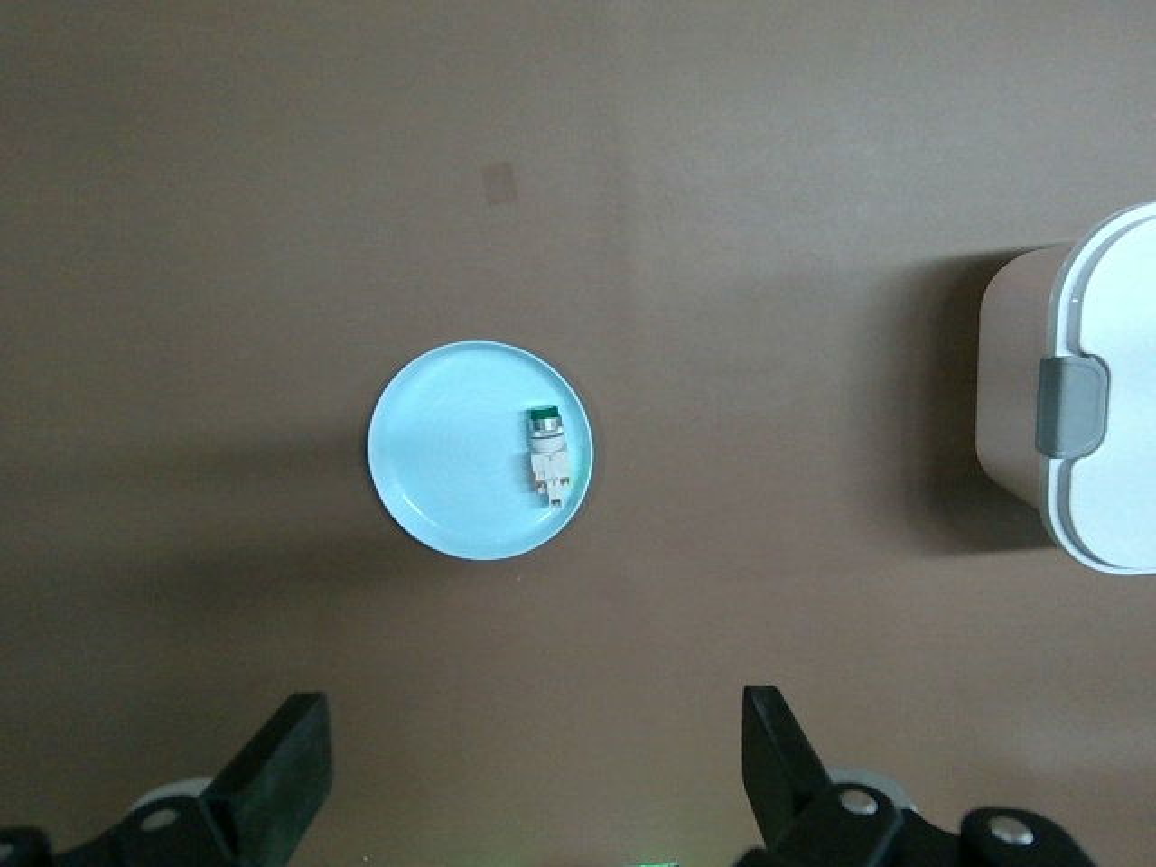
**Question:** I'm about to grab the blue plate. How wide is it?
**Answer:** I'd estimate 18.7 cm.

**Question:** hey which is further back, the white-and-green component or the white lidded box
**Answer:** Probably the white-and-green component.

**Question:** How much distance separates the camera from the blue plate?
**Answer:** That's 58.8 cm.

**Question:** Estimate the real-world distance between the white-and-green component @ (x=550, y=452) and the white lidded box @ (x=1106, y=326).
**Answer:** About 38.2 cm.

